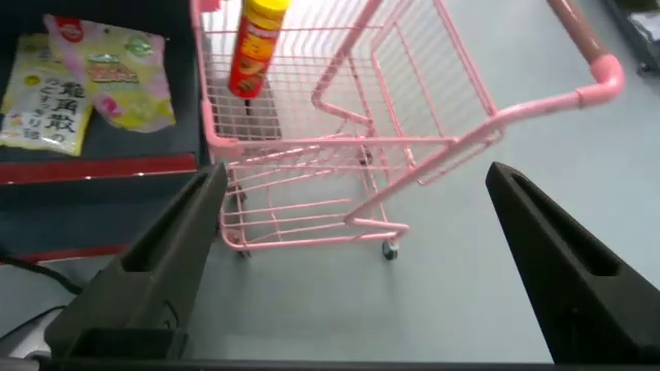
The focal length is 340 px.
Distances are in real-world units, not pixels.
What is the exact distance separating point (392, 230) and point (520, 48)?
1.57 metres

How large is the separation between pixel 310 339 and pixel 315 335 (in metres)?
0.02

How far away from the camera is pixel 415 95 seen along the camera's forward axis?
1568mm

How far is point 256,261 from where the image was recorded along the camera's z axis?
111.8 centimetres

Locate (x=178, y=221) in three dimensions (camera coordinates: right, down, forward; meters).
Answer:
(-0.042, 0.010, 0.095)

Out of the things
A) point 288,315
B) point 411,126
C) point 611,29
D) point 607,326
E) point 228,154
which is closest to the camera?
point 607,326

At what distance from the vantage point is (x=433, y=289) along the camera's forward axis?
3.986 feet

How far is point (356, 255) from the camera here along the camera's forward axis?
1.20 meters

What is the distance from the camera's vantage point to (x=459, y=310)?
1205 millimetres

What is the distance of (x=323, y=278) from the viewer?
114.4 centimetres

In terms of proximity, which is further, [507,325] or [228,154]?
[507,325]

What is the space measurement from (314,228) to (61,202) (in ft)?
2.43

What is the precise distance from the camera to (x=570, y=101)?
486 millimetres

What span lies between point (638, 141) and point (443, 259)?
1.47 metres

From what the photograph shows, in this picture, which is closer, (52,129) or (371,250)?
(52,129)

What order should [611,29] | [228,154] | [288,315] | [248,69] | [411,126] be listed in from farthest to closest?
[611,29] > [411,126] > [288,315] > [248,69] > [228,154]

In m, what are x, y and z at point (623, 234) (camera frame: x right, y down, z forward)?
(1.362, 0.223, 1.586)

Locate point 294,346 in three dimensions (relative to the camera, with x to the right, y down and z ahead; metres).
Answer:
(-0.111, 0.497, 1.052)

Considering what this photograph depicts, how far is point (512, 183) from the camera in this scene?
4.27 inches

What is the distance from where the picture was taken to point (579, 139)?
1.75 metres

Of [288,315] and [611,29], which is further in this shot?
[611,29]

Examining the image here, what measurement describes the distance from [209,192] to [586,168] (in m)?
2.05

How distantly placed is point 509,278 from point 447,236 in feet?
0.94
